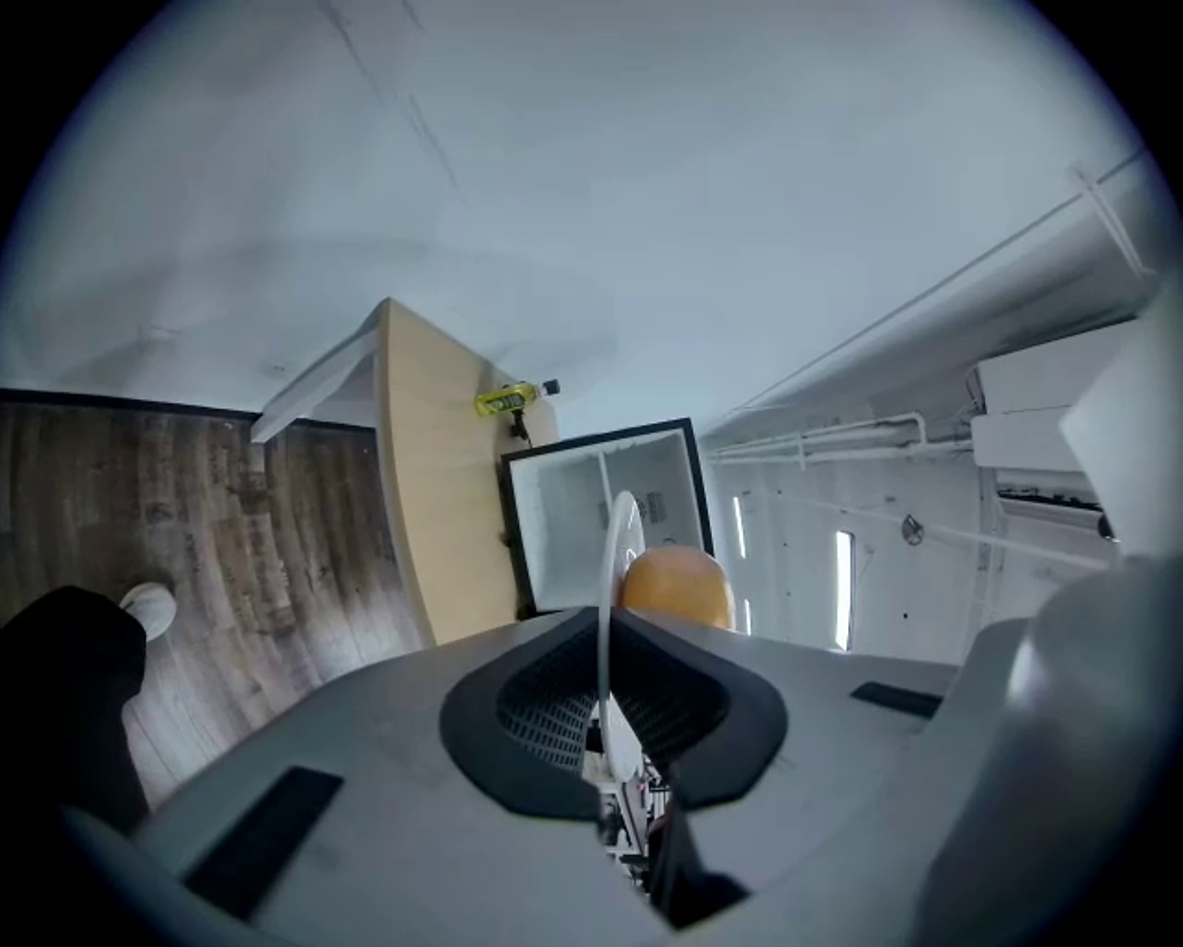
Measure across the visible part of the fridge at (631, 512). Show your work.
True span ≈ 43.1 cm
Opposite edges: (511, 534), (703, 500)
Apparent span = sqrt((703 - 511)^2 + (534 - 500)^2) = 195 px
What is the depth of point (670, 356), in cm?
89.3
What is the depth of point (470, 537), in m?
0.493
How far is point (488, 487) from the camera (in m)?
0.594
